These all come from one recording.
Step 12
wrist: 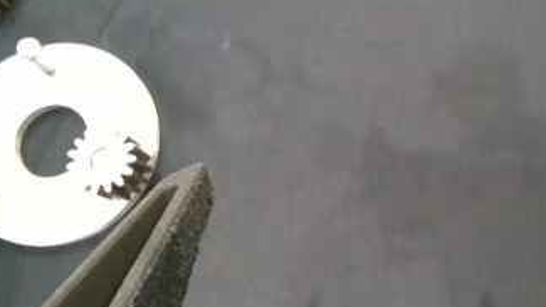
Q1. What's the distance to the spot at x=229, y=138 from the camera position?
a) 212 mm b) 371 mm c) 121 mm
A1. b

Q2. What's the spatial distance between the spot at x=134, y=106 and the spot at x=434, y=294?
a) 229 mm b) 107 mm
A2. a

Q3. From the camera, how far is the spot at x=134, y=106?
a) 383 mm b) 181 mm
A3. a

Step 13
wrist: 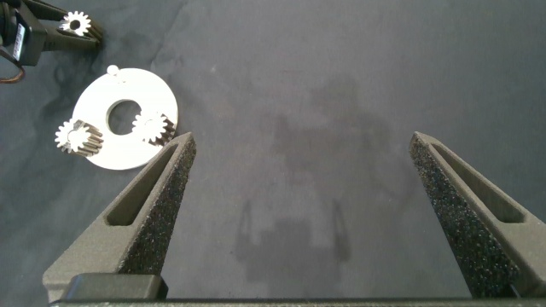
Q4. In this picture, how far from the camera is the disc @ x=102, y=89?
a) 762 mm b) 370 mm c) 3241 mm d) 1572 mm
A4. b

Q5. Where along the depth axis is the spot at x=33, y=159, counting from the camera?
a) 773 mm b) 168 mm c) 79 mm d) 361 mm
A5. d

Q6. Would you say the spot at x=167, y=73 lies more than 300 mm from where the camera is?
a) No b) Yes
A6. b

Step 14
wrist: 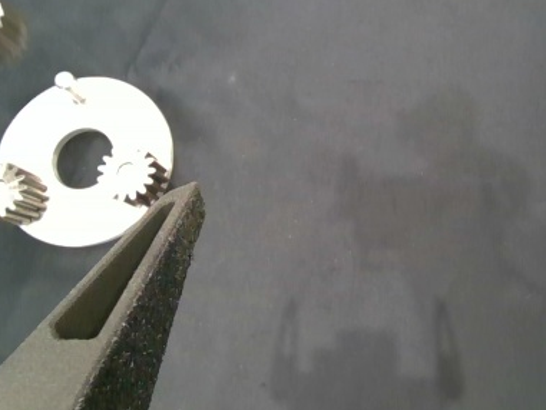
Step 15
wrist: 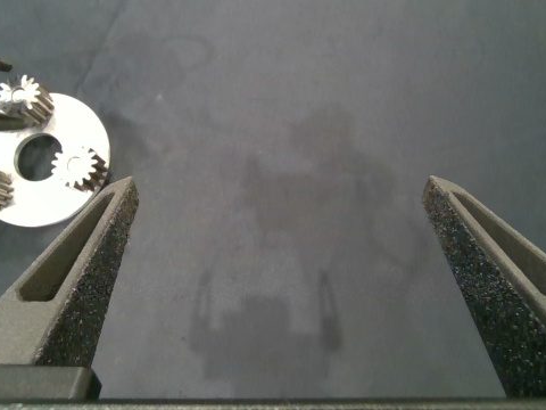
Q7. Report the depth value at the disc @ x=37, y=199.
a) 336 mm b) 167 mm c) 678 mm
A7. a

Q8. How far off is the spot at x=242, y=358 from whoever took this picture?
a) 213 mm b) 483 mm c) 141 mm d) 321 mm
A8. d

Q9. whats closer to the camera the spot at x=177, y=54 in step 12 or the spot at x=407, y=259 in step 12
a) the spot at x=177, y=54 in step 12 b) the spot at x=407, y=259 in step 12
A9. b

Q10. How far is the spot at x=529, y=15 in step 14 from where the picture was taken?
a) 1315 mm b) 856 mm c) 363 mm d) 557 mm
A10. c

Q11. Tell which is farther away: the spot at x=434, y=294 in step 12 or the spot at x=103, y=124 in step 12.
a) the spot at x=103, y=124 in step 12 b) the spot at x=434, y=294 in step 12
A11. a

